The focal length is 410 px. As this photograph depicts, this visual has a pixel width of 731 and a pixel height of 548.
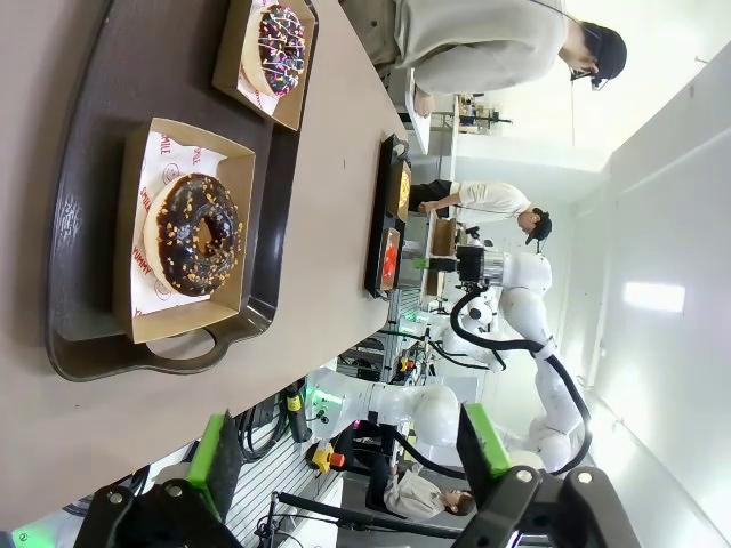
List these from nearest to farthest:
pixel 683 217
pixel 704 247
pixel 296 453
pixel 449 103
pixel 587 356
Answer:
pixel 296 453
pixel 704 247
pixel 683 217
pixel 587 356
pixel 449 103

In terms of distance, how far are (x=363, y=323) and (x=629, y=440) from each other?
277.5cm

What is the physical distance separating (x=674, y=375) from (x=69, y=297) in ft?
9.956

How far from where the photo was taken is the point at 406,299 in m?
2.990

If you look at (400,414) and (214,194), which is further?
(400,414)

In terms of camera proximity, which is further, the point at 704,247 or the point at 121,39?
the point at 704,247

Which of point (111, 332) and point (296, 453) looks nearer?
point (111, 332)

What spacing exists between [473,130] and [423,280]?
264.4 centimetres

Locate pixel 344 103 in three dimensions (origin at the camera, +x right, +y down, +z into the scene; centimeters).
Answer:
(-2.4, -31.1, 67.5)

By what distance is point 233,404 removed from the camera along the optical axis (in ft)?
1.440

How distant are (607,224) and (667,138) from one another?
1.382 metres

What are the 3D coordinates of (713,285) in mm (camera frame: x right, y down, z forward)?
(2128, 22, 1829)

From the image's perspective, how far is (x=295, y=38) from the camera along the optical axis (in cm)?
36.6

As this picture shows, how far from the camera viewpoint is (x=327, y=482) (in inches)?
48.63

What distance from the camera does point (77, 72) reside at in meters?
0.189

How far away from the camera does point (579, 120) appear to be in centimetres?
391.3

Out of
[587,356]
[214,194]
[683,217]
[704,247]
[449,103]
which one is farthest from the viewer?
[449,103]

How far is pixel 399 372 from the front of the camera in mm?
2906

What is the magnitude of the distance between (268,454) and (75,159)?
0.828 meters

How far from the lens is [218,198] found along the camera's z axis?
0.996ft

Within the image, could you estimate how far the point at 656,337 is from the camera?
2.482m

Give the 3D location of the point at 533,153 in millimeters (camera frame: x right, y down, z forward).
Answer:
(1977, -1451, 4231)

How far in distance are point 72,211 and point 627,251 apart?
3968 mm
